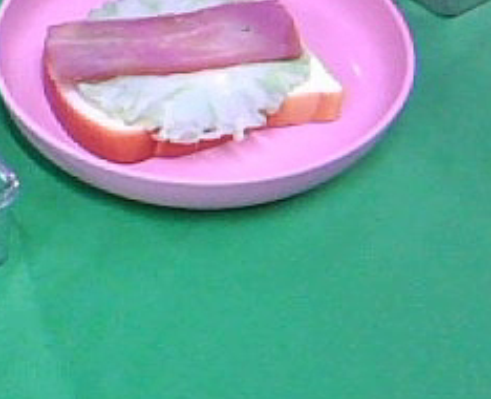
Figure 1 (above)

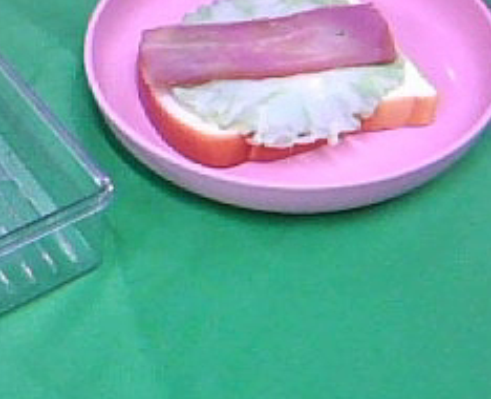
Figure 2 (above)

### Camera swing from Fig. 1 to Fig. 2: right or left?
Left

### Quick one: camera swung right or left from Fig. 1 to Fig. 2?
Left

